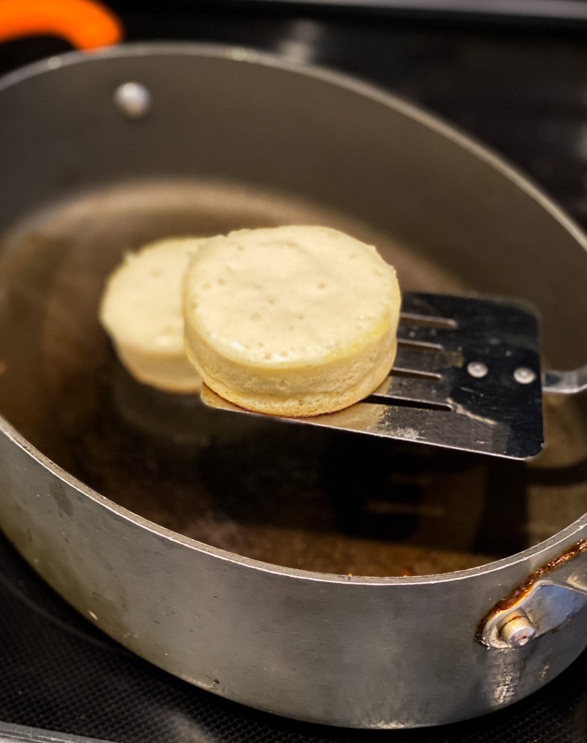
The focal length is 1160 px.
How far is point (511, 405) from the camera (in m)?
0.457
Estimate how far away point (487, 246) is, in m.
0.586
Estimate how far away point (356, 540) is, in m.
0.501
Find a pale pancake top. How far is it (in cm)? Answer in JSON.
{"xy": [288, 296], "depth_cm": 43.7}
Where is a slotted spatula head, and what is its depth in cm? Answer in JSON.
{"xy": [453, 379], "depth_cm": 46.5}
